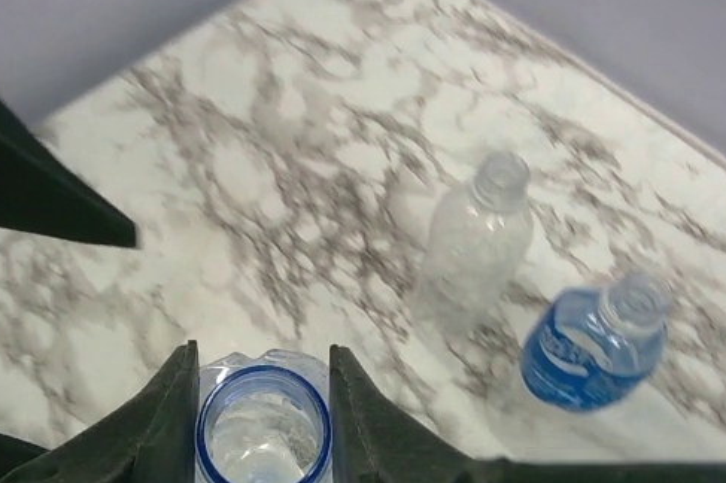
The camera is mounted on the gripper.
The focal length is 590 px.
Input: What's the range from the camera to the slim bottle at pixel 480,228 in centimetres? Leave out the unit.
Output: 34.3
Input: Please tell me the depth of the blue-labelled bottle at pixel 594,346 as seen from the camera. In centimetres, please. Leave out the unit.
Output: 31.7
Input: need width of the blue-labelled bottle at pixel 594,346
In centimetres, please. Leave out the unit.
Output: 6.2
